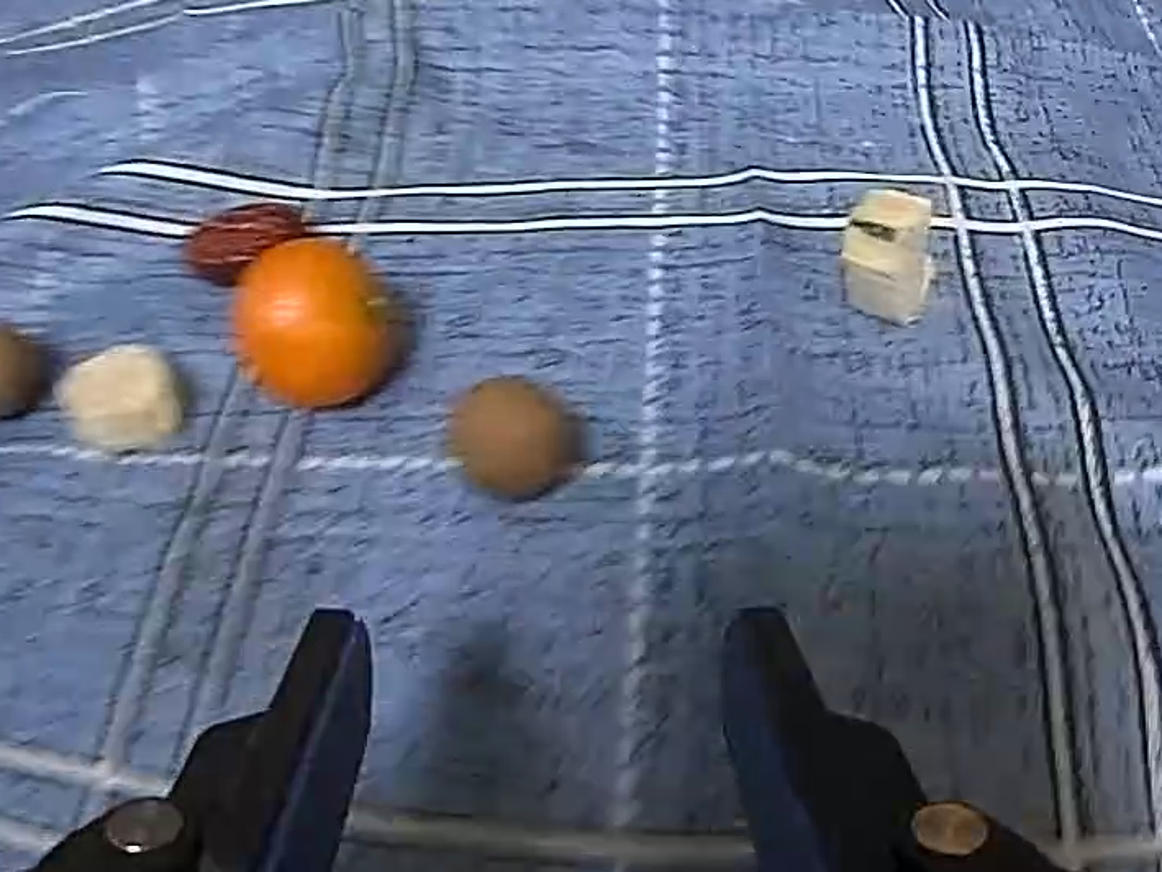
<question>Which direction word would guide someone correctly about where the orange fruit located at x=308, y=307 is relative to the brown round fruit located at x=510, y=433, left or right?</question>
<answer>left</answer>
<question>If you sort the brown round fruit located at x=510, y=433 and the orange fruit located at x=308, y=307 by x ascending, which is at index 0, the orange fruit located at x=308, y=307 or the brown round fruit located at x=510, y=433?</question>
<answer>the orange fruit</answer>
